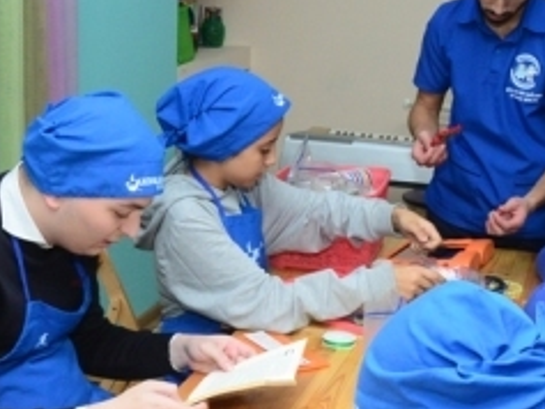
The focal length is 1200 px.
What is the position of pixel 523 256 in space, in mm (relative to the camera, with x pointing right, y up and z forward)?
(613, -127, 2924)

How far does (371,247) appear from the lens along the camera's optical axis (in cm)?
281

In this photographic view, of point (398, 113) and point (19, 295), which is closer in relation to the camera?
point (19, 295)

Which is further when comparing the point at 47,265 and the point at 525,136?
the point at 525,136

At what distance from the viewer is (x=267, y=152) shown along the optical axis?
247cm

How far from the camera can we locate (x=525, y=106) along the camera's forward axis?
122 inches

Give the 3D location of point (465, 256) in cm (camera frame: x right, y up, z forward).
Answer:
(43, -12, 267)

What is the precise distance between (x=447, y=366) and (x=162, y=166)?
100cm

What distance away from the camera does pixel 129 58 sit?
4127 mm

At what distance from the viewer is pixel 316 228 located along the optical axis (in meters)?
2.77

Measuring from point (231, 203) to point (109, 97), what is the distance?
53 centimetres

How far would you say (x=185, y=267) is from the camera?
2345mm

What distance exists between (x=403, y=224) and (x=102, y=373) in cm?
85

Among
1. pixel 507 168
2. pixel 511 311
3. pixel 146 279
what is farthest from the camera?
pixel 146 279

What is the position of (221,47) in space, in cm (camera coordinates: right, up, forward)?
(-22, 69, 532)

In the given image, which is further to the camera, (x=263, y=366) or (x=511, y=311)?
(x=263, y=366)

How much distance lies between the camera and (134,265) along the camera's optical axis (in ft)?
14.5

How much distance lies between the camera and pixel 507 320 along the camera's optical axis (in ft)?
3.81

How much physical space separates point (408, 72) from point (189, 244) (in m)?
3.01

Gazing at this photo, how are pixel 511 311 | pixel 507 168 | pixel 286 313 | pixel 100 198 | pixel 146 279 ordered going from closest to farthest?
pixel 511 311
pixel 100 198
pixel 286 313
pixel 507 168
pixel 146 279

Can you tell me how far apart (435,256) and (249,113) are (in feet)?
2.25

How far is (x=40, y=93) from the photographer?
11.4 feet

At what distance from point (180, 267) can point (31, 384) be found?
0.41m
